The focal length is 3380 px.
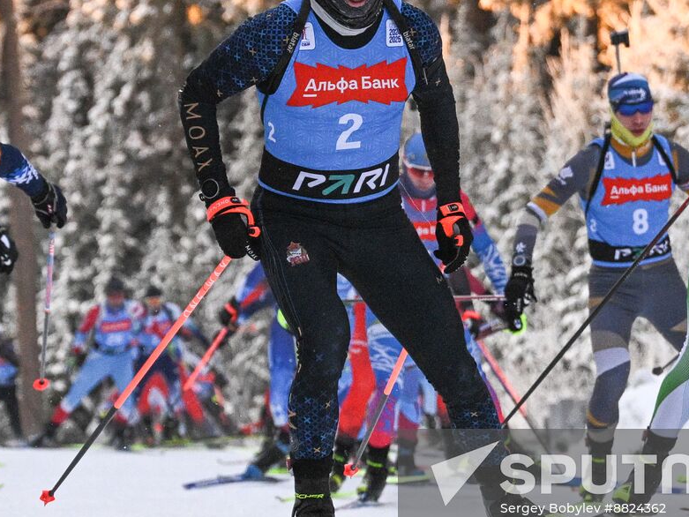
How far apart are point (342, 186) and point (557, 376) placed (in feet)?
111

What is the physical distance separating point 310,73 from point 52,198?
14.4 ft

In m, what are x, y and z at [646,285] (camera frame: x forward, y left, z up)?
(17.83, -1.59, -0.14)

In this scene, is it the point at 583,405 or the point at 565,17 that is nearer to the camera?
the point at 583,405

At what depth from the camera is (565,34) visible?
5297 centimetres

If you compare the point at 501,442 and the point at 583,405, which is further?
the point at 583,405

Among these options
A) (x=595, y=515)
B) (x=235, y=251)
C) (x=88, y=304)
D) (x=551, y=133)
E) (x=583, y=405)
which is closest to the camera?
(x=235, y=251)

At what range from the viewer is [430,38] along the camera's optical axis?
37.8 ft

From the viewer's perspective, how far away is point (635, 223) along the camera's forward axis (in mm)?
17964

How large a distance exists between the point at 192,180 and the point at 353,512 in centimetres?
5273

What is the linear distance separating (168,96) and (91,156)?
8.58 feet

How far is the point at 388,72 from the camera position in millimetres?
11280

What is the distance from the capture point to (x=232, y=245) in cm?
1078

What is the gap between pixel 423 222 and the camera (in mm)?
20576

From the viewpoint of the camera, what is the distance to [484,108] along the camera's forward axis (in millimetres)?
59175

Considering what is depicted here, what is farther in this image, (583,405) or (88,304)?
(88,304)

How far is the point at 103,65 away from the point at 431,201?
53.7 metres

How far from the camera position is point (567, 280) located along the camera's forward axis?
47692mm

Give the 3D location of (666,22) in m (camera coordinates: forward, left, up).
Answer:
(46.41, -4.43, 3.24)

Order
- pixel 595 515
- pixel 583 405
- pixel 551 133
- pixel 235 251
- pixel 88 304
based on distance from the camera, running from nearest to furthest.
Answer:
pixel 235 251, pixel 595 515, pixel 583 405, pixel 551 133, pixel 88 304

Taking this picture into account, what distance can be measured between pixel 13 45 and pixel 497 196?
1083 centimetres

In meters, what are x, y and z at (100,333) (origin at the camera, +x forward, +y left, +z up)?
(35.62, 2.57, -0.79)

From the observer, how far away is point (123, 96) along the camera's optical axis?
7184 cm
